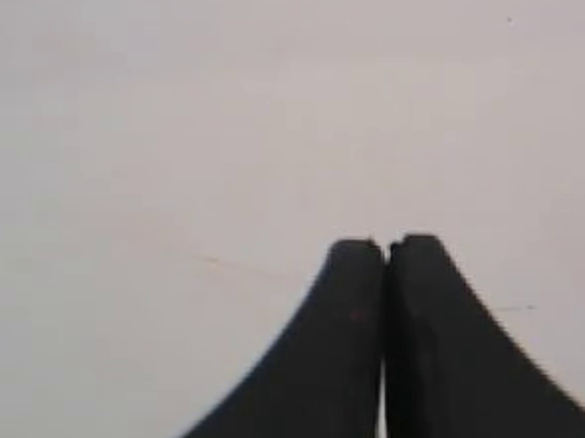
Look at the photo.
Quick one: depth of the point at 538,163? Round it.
40 centimeters
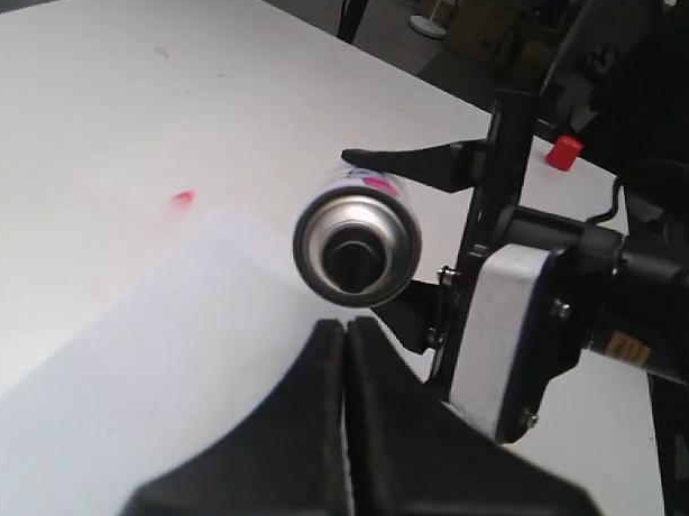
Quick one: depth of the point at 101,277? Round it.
37 centimeters
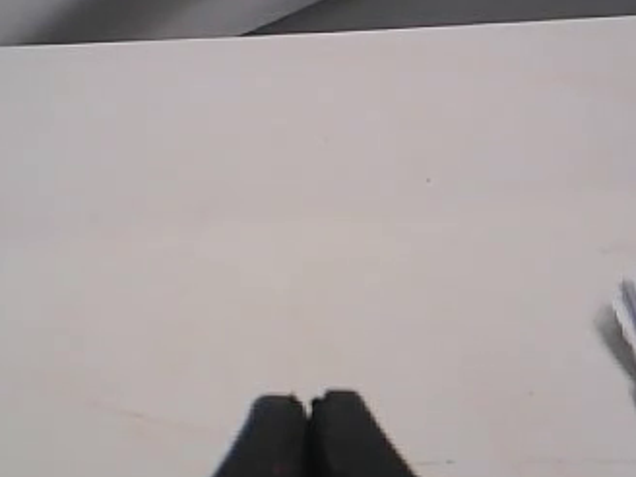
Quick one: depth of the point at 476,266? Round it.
44 centimeters
